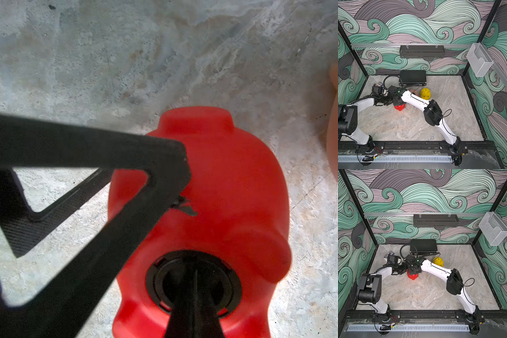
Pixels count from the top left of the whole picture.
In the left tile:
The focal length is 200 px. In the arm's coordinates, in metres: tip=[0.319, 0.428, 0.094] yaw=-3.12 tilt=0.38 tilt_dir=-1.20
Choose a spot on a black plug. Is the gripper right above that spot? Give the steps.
Black plug: pixel (226, 290)
Going straight down, the gripper lands at: (203, 220)
Gap right in the image ≈ 0.016 m
Gap up in the image ≈ 0.005 m, after correcting for the viewing angle (in raw pixels, the point is below the landing spot)
Image right, in the arm's axes = (cos(yaw), sin(yaw)) = (cos(-3.12), sin(-3.12)) = (-1.000, -0.022)
Image up, in the arm's axes = (-sin(yaw), cos(yaw)) = (0.022, -1.000)
Move = gap right · image right + gap up · image up = 0.016 · (-1.000, -0.022) + 0.005 · (0.022, -1.000) = (-0.016, -0.005) m
Target = tip + move = (0.319, 0.428) + (-0.016, -0.005) = (0.303, 0.423) m
Distance to move = √((-0.016)² + (-0.005)²) = 0.017 m
Lined up (within 0.02 m)? 0.017 < 0.02, so yes
